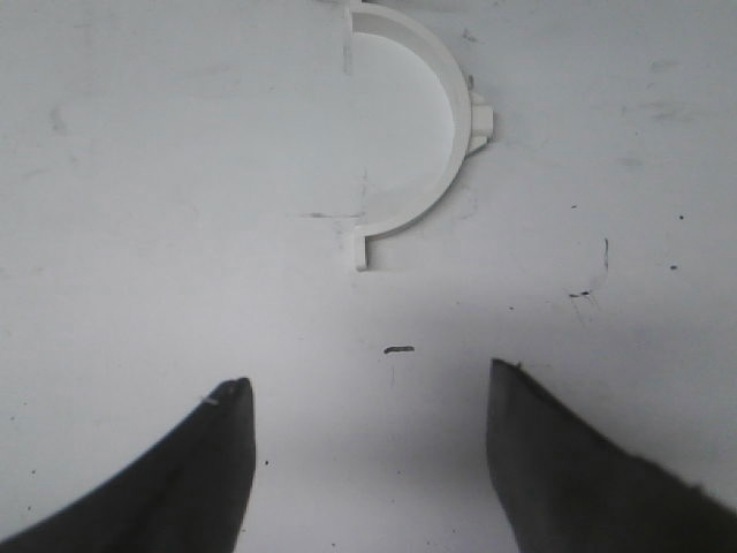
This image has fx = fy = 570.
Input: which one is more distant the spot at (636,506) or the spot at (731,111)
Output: spot at (731,111)
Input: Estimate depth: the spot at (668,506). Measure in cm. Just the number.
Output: 6.8
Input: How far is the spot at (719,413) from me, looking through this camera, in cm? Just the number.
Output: 29.0
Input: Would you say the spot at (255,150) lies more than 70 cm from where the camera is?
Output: No
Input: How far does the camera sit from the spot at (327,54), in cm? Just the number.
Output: 31.2
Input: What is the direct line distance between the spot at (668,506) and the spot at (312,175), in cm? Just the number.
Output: 25.7
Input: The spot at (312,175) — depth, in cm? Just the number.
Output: 30.5
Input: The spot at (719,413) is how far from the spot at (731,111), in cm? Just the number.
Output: 16.0
